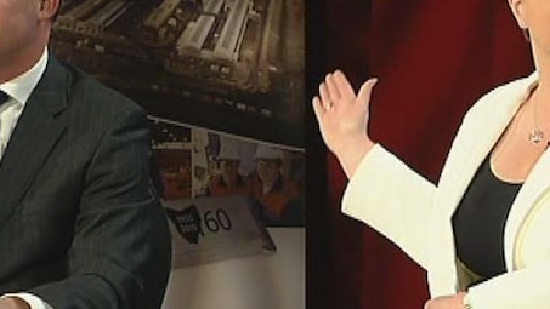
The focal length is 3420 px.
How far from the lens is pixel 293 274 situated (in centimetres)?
924

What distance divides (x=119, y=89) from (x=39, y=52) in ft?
8.92

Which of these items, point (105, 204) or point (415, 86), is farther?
point (415, 86)

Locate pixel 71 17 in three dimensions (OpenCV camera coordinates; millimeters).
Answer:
(-563, -379, 9457)

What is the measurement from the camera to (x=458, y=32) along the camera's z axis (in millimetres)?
9153

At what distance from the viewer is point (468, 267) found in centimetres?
597

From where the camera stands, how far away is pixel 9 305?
5988 millimetres

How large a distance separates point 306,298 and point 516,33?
100cm

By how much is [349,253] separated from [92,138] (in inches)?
122

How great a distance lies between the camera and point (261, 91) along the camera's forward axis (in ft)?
30.3

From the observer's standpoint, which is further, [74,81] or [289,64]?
[289,64]

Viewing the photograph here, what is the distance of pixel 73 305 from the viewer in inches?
238

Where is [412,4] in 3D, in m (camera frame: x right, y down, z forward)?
(0.37, -0.41, 9.23)

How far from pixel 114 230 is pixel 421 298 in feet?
10.3

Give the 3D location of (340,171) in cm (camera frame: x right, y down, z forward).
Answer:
(18, 5, 939)

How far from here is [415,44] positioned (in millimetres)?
9240

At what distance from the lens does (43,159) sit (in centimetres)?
641

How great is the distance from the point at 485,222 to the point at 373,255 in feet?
11.4

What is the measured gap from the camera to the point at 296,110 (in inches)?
362

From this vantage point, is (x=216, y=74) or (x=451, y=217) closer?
(x=451, y=217)

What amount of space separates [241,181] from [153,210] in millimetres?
2793
